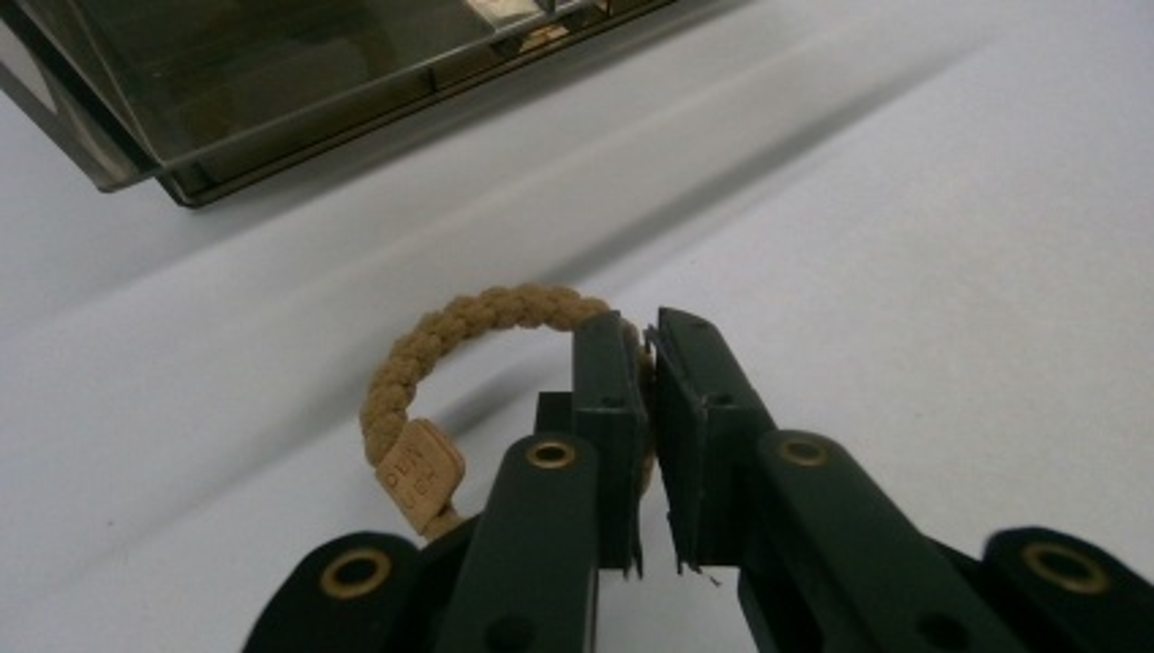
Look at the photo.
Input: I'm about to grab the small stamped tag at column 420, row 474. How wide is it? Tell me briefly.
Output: 1.3 centimetres
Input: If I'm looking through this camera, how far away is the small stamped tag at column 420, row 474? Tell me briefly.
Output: Roughly 9.1 centimetres.
